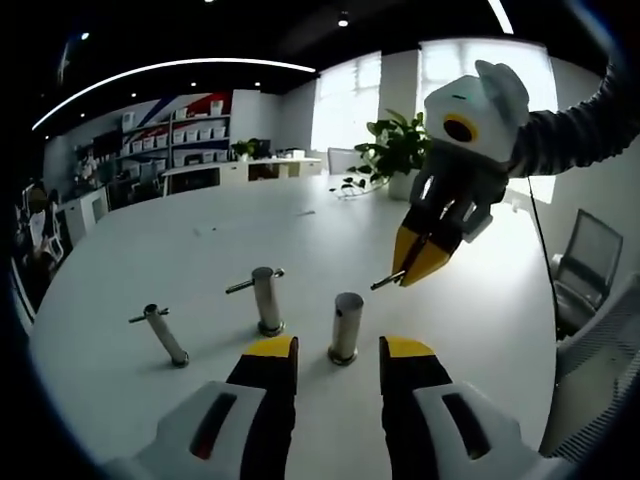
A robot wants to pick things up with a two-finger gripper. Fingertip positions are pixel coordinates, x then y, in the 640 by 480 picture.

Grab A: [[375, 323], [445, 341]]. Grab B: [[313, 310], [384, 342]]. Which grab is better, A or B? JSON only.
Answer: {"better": "B", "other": "misses"}

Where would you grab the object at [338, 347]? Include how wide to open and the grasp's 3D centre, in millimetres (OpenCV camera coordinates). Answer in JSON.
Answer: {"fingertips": [[323, 332], [364, 326]], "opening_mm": 32, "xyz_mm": [8, 65, 153]}

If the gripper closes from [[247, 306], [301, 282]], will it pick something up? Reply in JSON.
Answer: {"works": false, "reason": "finger_hits_object"}

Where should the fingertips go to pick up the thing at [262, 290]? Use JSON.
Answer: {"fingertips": [[243, 290], [291, 315]]}

